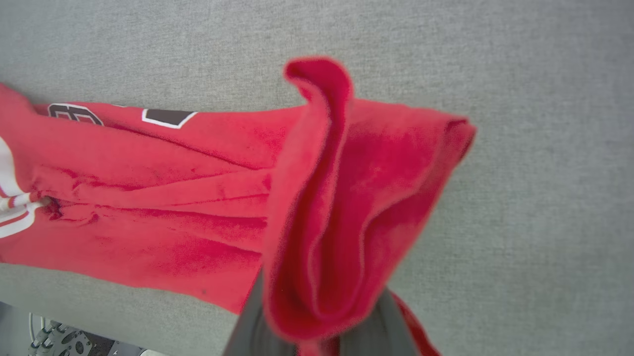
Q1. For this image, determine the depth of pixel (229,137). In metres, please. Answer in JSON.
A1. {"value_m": 0.141}

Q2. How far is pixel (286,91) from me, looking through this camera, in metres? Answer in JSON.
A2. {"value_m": 0.152}

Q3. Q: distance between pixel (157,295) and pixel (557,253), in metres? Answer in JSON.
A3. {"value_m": 0.254}

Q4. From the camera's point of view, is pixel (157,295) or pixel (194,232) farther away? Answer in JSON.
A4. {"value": "pixel (157,295)"}

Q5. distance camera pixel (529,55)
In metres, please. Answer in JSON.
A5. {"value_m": 0.126}

